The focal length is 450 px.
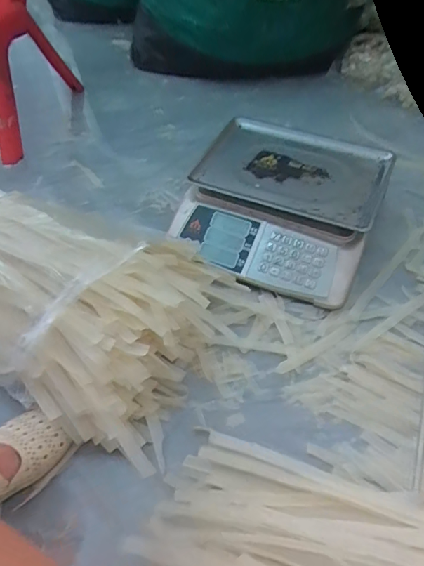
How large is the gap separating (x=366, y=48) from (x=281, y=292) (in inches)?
32.91

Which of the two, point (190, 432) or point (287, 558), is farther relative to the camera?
point (190, 432)

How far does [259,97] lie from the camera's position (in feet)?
3.966

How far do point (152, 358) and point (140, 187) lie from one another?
0.522 m

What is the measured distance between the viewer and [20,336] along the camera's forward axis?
0.589m

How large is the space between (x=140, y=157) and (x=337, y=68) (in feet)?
1.988

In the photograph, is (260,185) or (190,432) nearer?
(190,432)

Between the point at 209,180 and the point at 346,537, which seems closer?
the point at 346,537

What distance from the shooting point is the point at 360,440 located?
61.9 cm

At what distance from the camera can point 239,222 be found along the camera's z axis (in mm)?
804

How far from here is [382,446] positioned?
2.002ft

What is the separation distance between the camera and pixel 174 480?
22.82 inches

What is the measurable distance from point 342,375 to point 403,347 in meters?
0.115

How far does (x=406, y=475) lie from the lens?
0.577 meters

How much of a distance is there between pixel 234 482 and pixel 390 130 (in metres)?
0.968

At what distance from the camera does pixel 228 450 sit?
58.0 cm

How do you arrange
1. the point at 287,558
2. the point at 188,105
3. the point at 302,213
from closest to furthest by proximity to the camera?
the point at 287,558
the point at 302,213
the point at 188,105

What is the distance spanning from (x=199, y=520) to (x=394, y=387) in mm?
343

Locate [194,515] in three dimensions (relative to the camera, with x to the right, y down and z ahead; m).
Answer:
(-0.021, 0.274, 0.527)

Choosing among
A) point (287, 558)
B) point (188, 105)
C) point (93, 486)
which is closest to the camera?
point (287, 558)

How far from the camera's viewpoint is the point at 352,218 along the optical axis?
764 mm

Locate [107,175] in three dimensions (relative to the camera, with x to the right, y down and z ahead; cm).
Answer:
(-23.9, -24.6, 102.9)

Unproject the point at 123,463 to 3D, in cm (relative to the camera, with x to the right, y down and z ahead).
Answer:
(-12.0, 24.4, 60.8)
